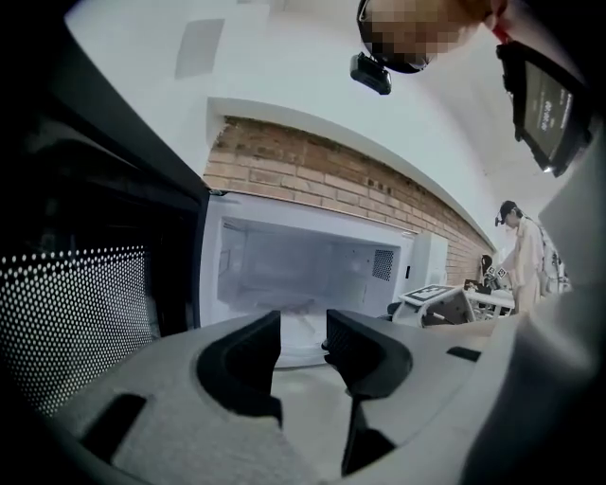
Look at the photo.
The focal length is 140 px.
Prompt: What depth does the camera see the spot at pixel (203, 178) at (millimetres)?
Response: 441 mm.

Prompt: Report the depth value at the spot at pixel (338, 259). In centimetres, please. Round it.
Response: 43 cm.

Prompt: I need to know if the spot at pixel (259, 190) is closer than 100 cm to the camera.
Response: Yes.

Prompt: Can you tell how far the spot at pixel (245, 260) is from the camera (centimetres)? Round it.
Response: 41 cm.

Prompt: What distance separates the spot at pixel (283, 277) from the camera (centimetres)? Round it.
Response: 45 cm.

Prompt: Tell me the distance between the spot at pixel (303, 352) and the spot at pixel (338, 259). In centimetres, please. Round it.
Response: 29 cm.

